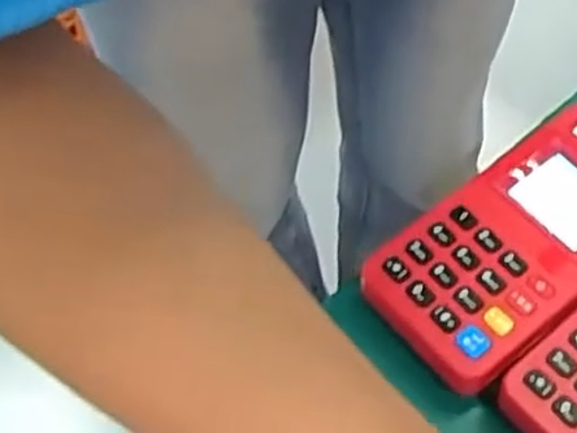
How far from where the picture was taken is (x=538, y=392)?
0.272 m

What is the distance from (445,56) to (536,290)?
353 mm

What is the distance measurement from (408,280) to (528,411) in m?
0.063

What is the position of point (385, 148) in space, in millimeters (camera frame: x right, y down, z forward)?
(80, -55, 692)

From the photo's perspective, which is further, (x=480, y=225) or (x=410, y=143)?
(x=410, y=143)

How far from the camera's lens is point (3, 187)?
22.5 centimetres

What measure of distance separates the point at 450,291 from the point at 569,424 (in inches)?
2.42

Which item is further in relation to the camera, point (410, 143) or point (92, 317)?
point (410, 143)

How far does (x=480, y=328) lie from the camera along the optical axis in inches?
11.28

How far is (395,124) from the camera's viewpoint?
670 millimetres

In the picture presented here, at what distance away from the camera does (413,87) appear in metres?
0.641

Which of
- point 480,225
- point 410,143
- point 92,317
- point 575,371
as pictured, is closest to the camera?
point 92,317

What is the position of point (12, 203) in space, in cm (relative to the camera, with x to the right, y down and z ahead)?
(-6.8, -0.3, 22.4)

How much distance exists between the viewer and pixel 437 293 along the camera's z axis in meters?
0.296

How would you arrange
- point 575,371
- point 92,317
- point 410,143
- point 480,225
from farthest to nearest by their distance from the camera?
1. point 410,143
2. point 480,225
3. point 575,371
4. point 92,317

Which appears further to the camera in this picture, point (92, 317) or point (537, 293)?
point (537, 293)

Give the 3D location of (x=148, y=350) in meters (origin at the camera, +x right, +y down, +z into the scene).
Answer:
(-0.034, 0.033, 0.215)

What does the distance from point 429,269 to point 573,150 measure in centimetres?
7.8

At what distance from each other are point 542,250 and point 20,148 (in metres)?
0.178

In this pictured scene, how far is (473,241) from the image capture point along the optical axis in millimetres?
306

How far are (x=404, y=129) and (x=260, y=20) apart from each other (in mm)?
164

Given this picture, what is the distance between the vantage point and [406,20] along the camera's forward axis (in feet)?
1.982

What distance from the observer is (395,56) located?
629mm
